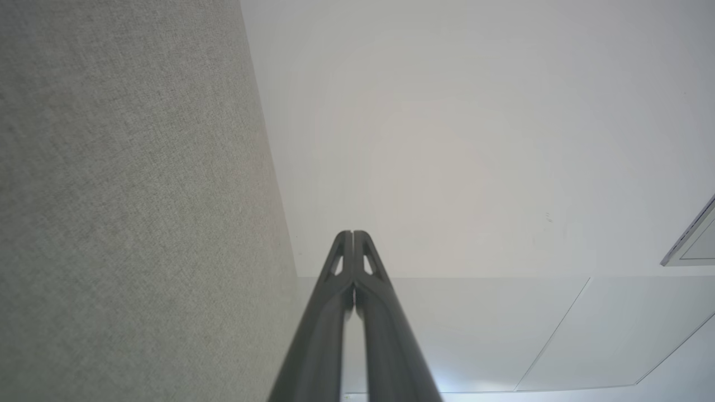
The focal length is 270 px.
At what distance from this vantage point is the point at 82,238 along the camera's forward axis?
0.408ft

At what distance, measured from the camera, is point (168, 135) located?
0.178 m

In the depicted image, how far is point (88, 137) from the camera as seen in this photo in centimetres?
12.8

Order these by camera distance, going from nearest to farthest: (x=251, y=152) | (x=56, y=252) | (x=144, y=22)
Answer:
(x=56, y=252), (x=144, y=22), (x=251, y=152)

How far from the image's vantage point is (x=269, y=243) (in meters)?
0.347

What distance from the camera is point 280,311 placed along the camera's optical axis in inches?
14.92

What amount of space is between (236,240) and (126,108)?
14.6 centimetres

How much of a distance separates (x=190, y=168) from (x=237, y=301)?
0.441 feet

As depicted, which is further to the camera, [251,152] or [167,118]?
[251,152]

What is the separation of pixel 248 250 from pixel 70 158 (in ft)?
0.603

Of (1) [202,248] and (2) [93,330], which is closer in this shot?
(2) [93,330]

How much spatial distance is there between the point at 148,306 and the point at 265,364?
0.209 metres

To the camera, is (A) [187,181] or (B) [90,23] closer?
(B) [90,23]

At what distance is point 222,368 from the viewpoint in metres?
0.229

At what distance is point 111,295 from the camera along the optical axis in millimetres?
138

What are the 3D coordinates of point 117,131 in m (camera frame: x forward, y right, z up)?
(0.143, -0.130, 0.033)

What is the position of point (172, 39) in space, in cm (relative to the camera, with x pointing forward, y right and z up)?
(18.5, -12.9, 10.7)

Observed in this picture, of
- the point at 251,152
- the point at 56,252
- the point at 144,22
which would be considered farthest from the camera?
the point at 251,152

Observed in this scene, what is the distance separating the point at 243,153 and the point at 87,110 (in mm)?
156

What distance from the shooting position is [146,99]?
0.161 metres

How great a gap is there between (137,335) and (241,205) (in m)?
0.140

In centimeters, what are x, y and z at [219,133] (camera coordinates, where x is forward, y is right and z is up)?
(23.7, -12.1, 5.1)

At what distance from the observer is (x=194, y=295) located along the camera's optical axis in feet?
0.651
